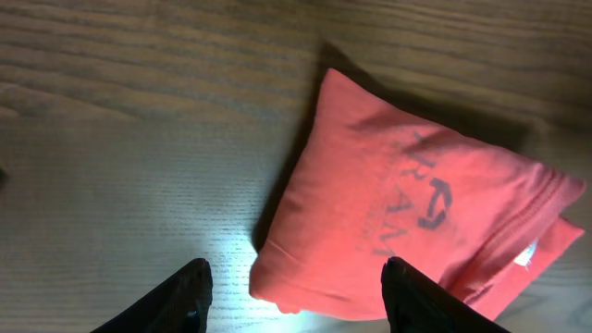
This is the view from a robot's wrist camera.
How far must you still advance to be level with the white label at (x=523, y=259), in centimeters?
Something like 10.2 centimeters.
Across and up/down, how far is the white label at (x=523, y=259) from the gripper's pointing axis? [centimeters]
You'd move 17.1 centimeters to the right and 9.1 centimeters down.
